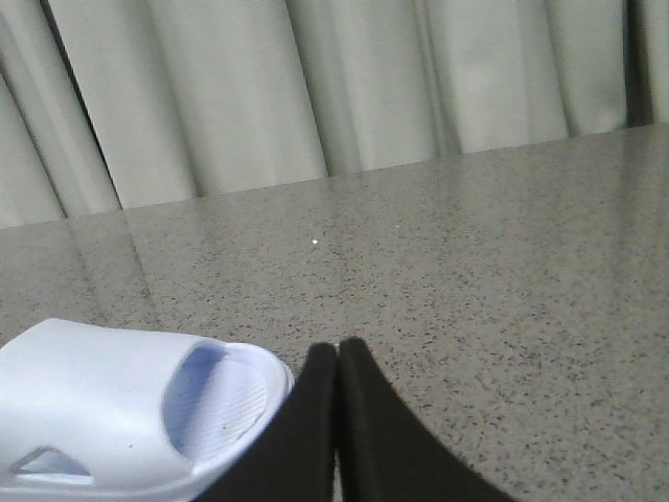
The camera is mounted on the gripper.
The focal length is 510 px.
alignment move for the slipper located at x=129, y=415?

0.081 metres left / 0.063 metres down

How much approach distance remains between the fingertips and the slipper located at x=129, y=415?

0.066 metres

